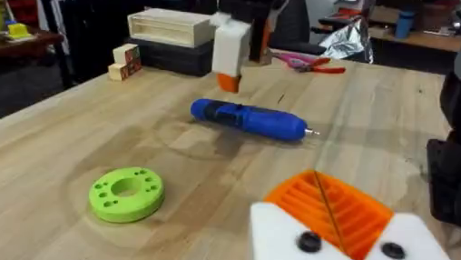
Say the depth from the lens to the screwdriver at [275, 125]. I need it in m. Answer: Around 0.526 metres.
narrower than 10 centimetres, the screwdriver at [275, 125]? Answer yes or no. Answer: Yes.
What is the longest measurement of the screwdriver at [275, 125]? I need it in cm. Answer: Around 23.0 centimetres.
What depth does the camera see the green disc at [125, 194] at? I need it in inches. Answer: Around 16.6 inches.
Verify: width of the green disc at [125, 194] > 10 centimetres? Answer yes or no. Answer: No.
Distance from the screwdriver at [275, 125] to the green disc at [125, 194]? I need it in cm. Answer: Around 24.9 centimetres.
